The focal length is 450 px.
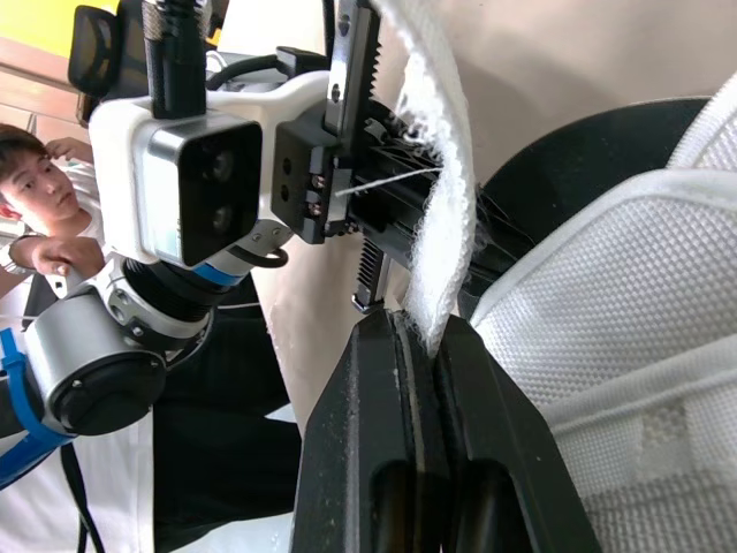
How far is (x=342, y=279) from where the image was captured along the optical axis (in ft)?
0.888

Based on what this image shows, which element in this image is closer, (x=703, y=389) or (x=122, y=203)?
(x=703, y=389)

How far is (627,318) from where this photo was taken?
10.1 cm

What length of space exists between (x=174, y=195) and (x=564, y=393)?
110mm

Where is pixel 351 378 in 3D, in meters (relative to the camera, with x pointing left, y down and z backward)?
(0.003, 0.015, -0.067)

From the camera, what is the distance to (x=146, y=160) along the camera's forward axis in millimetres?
119

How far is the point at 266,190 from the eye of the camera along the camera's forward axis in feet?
0.525

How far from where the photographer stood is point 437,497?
58 millimetres

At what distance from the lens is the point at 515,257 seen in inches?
5.24

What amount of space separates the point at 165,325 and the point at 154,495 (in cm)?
61.3

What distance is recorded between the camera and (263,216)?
0.169 metres

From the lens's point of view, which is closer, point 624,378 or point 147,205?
point 624,378

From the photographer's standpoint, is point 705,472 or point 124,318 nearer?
point 705,472

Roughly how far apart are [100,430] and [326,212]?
20.2 centimetres

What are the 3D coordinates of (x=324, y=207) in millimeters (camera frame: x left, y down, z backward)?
(14, -23, -148)

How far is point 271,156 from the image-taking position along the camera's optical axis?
0.154 metres

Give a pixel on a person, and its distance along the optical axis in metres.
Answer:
(33, 195), 0.937 metres

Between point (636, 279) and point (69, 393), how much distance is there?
25.6 cm
